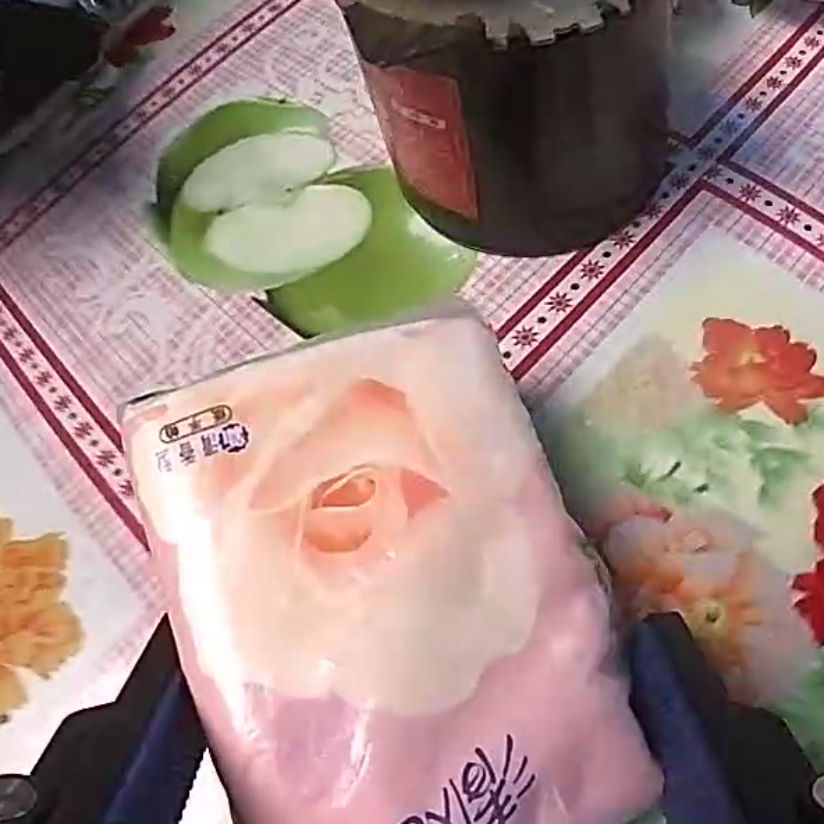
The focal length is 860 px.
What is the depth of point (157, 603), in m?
0.142
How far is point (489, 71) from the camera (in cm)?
12.1
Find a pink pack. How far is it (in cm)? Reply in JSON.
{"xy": [390, 614], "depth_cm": 10.0}
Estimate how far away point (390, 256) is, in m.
0.169
